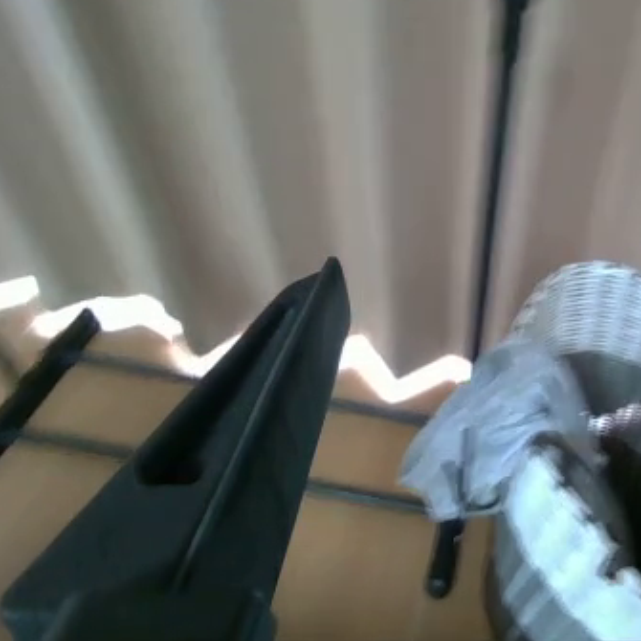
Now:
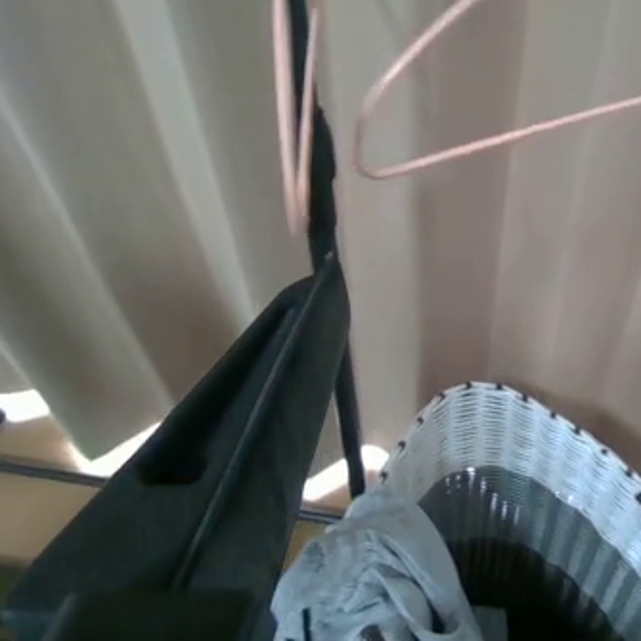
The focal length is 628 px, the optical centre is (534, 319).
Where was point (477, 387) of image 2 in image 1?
[593, 265]
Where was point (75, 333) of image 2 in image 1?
[193, 228]
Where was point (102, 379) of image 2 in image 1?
[211, 278]
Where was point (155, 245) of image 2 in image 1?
[287, 131]
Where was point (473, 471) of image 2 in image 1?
[576, 356]
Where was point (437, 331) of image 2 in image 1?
[547, 219]
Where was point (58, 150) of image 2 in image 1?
[221, 22]
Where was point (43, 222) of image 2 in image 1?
[181, 109]
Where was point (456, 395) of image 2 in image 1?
[571, 272]
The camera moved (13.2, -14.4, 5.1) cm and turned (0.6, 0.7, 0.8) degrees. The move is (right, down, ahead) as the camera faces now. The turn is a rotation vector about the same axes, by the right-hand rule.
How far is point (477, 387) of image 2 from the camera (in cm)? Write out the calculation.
Match in image 1: (593, 265)
Lens distortion: small
With the camera's turn undone = (593, 265) rotated by (-0.6, -0.7, -0.8) degrees = (585, 271)
Disparity in y = 271 - 387 = -116 px
Pixels from centre = 271 - 319 = -48 px
Depth = (focal length · move down - pixels from centre · move ahead) / disparity = (628 · (-14.4) - (-48) · 5.1) / (-116) = (-9043.2 - (-244.8)) / (-116) = -8798.4 / (-116) = 75.8 cm
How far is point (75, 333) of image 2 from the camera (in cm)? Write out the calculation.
Match in image 1: (193, 228)
Lens distortion: too large to triangulate
Depth ≈ 90.7 cm
